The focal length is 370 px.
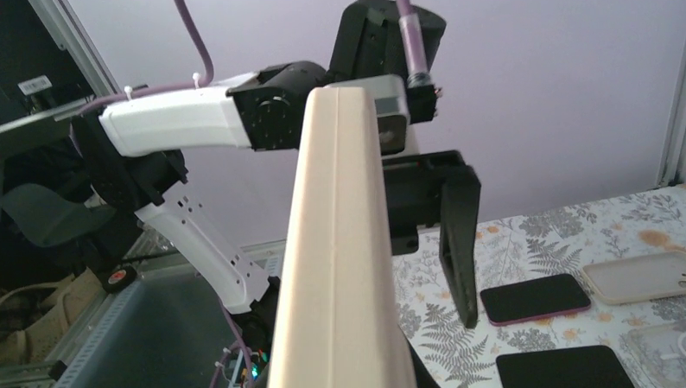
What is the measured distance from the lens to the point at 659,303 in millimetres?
520

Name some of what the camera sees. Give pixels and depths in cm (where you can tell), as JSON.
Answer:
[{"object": "empty cream case", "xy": [648, 276], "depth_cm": 55.8}, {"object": "clear case", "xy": [674, 350]}]

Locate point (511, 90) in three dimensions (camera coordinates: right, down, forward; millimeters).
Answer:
(307, -189, 677)

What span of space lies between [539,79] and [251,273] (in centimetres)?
59.3

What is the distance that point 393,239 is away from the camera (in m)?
0.247

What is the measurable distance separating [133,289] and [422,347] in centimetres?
70.8

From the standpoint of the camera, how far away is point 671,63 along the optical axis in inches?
25.15

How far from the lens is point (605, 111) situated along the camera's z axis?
68.8 cm

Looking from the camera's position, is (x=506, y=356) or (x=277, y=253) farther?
(x=277, y=253)

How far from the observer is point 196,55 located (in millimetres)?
668

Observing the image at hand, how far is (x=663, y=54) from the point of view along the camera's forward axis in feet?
2.076

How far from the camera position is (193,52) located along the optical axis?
2.181 feet

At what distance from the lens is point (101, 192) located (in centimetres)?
42.2

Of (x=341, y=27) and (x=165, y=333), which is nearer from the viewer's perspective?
(x=341, y=27)

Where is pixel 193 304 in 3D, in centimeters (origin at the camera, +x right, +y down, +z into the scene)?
(-32.0, 23.6, 78.5)

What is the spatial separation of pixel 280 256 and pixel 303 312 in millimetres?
788

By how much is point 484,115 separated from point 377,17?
1.731ft

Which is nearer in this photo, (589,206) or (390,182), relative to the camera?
(390,182)
